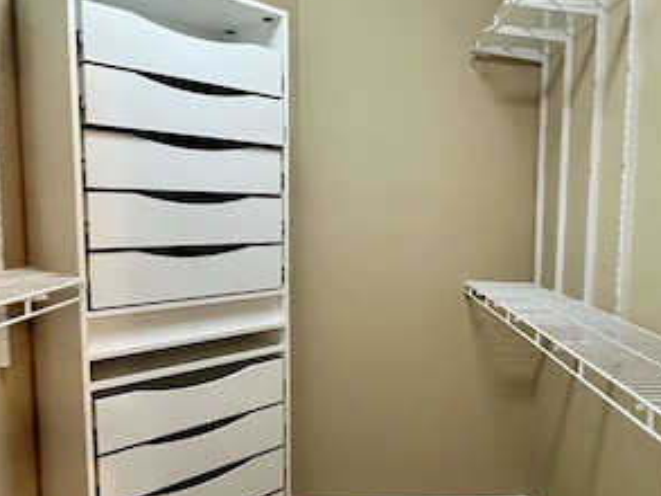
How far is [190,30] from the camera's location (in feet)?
6.94

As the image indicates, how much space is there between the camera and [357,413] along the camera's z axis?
2.57 meters

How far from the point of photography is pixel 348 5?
246 cm

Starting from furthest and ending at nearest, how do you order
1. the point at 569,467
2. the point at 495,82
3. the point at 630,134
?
the point at 495,82
the point at 569,467
the point at 630,134

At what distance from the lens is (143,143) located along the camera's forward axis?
1.69m

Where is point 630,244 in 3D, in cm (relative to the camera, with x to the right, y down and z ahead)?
(81, -1, 166)

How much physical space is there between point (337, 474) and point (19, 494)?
4.03 feet

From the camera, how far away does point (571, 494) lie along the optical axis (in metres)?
2.07

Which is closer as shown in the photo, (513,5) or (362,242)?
(513,5)

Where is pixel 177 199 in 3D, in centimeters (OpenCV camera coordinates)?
(-41, -13, 181)

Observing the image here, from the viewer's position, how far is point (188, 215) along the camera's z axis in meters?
1.79

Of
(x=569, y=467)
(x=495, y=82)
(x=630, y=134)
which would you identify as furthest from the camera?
(x=495, y=82)

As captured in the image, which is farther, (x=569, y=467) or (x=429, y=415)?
(x=429, y=415)

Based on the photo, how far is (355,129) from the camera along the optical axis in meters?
2.49

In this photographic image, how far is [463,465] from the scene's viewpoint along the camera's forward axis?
2.59m

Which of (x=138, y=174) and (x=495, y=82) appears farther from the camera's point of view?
(x=495, y=82)

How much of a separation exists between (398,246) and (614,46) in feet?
3.50

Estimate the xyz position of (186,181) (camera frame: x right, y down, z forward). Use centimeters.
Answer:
(-38, -17, 178)

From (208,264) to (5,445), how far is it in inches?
26.5

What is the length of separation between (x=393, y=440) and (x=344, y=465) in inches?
8.9

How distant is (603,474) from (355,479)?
1.08 meters

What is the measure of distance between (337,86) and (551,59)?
816 mm

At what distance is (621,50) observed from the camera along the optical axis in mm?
1764
